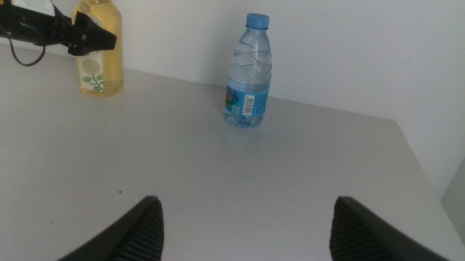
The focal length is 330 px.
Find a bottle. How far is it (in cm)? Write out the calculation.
Position in the image: (249, 77)
Edge pixels: (230, 67), (270, 73)
Apparent size = sqrt((270 - 230)**2 + (73 - 67)**2) = 40 px
True size ~ 6.1 cm
Distance = focal length * true size / apparent size = 330 * 6.1 / 40 = 50.3 cm
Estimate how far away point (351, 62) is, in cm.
58.3
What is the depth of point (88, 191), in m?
0.35
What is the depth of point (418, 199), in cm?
41.4
